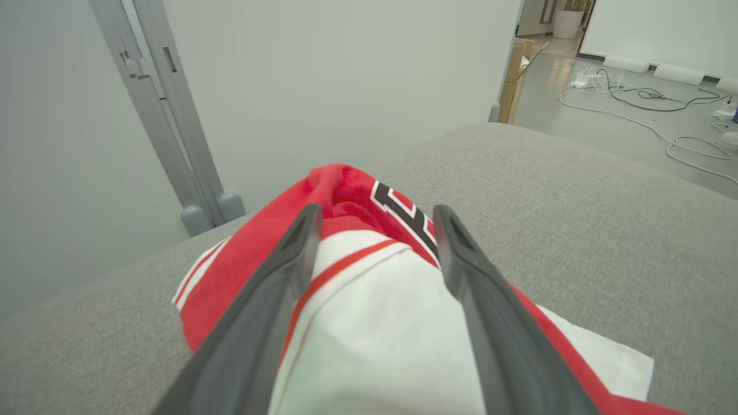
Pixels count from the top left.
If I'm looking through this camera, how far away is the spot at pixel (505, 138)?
19.9 in
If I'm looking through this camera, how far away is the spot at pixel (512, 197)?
13.1 in
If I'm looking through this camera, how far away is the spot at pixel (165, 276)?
9.3 in
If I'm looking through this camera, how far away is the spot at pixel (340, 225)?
4.9 in
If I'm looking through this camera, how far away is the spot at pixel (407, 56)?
26.8 in
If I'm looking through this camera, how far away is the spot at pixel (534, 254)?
10.0 in
